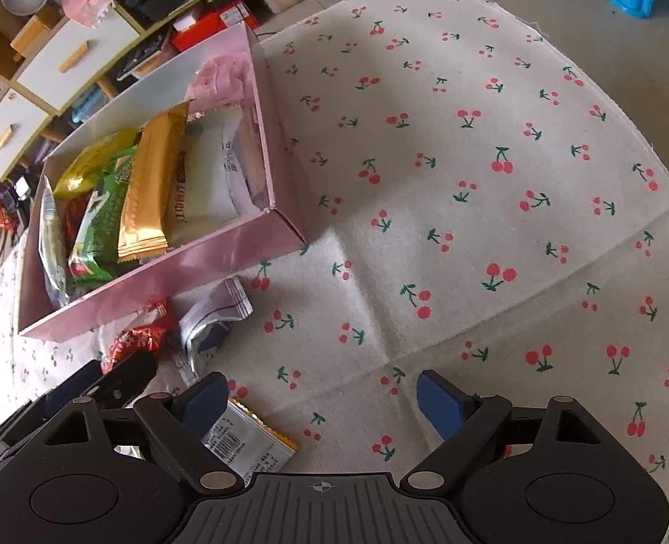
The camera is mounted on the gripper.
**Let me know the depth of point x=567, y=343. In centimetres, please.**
13.7 cm.

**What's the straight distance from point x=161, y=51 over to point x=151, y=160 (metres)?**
Straight line: 0.867 m.

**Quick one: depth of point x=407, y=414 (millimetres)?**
Its depth is about 151 mm.

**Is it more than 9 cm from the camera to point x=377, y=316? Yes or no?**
yes

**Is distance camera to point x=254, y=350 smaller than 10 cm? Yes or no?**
no

